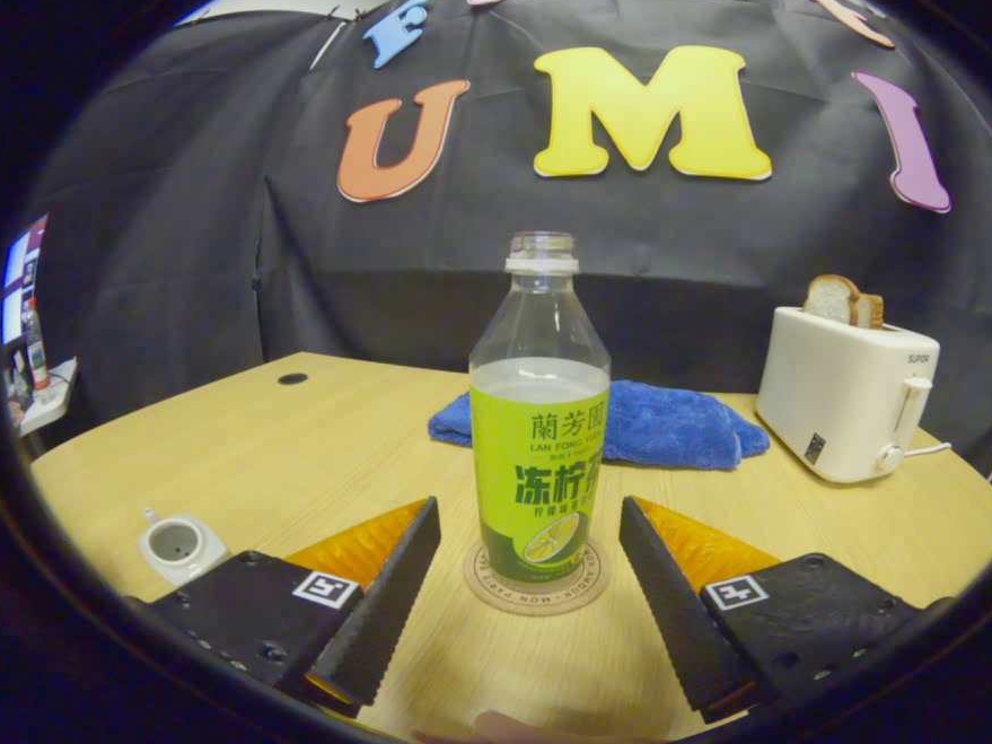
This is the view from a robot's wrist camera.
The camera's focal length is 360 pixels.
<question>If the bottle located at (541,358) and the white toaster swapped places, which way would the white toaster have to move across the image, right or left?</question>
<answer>left</answer>
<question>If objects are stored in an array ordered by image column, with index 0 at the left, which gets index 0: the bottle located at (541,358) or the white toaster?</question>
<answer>the bottle</answer>
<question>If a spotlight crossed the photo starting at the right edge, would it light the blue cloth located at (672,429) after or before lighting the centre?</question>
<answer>before</answer>
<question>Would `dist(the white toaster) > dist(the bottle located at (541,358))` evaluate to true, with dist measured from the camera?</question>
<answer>yes</answer>
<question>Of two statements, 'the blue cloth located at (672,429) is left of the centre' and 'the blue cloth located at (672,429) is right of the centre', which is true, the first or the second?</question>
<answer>the second</answer>
